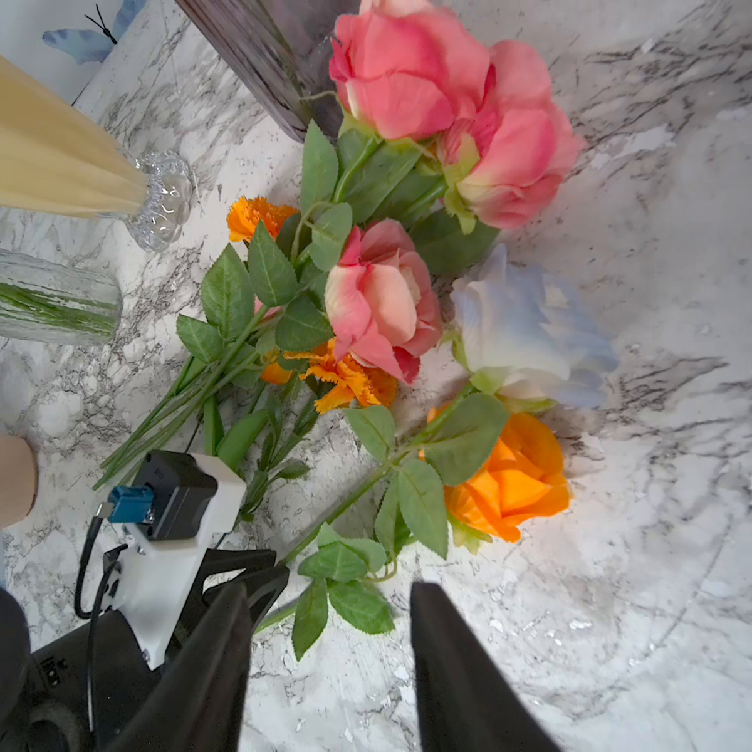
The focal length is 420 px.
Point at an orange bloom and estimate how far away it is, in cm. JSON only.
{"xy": [519, 487], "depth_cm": 18.6}
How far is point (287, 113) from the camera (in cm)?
25.7
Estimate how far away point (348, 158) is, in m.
0.233
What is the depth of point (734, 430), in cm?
18.0
